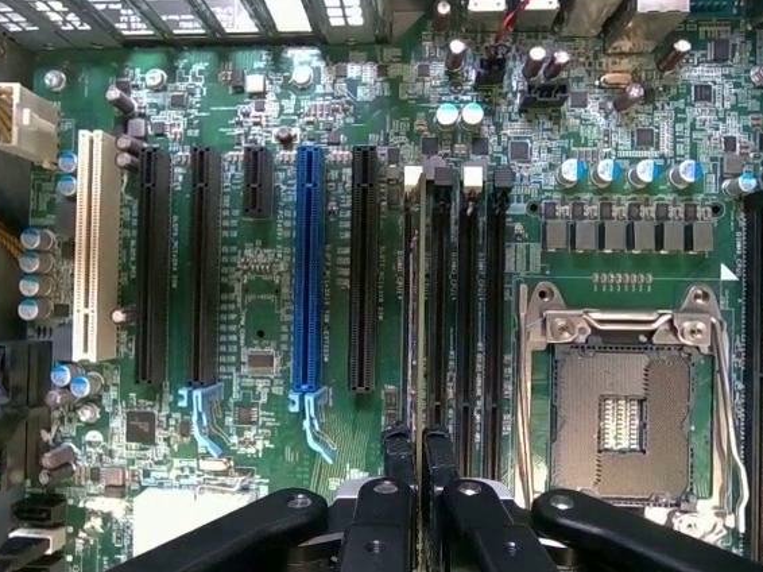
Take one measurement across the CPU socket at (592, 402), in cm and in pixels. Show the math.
Actual span ≈ 7.6 cm
Edges: (516, 401), (733, 404)
Span in the image = sqrt((733 - 516)^2 + (404 - 401)^2) = 217 px
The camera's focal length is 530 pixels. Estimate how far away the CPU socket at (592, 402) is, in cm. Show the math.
Depth = focal length * actual span / span in the image = 530 * 7.6 / 217 = 18.6 cm
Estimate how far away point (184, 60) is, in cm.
20.8
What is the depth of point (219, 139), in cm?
20.6
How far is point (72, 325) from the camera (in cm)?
20.7
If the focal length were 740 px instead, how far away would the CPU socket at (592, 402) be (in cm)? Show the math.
Depth = focal length * actual span / span in the image = 740 * 7.6 / 217 = 25.9 cm
